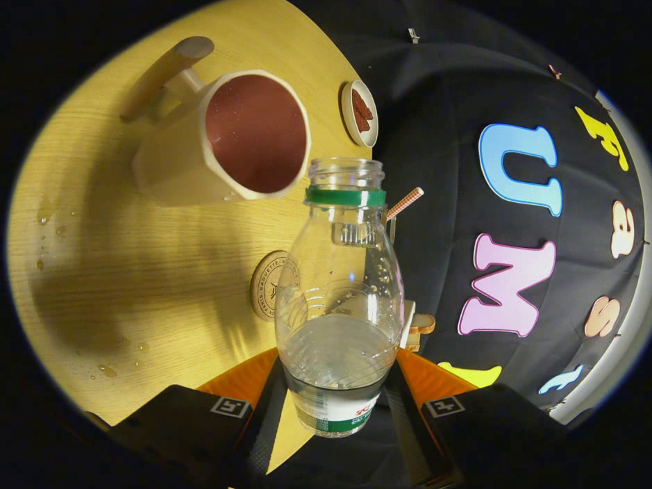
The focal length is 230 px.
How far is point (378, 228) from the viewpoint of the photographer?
94 millimetres

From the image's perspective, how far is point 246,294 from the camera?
0.21 meters

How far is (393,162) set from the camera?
61.3 cm

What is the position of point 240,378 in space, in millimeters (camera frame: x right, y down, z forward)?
(-45, 77, 90)

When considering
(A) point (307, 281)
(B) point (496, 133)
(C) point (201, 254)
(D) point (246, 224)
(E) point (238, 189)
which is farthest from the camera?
(B) point (496, 133)

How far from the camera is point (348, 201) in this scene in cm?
8.6

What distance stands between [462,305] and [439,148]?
0.53 metres

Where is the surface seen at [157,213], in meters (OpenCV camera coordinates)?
(-0.129, -0.029, 0.137)

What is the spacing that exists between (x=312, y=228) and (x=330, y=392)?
91mm

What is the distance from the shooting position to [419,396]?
0.07 m

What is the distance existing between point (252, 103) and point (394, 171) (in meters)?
0.59

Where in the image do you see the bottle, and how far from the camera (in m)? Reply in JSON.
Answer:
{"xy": [339, 308], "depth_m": 0.089}

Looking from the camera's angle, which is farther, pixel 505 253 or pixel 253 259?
pixel 505 253

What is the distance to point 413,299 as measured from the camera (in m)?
0.61

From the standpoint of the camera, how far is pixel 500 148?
18.29 inches

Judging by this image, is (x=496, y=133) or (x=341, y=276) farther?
(x=496, y=133)

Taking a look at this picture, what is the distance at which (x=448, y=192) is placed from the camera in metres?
0.55

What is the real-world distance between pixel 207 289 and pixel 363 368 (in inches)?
5.71
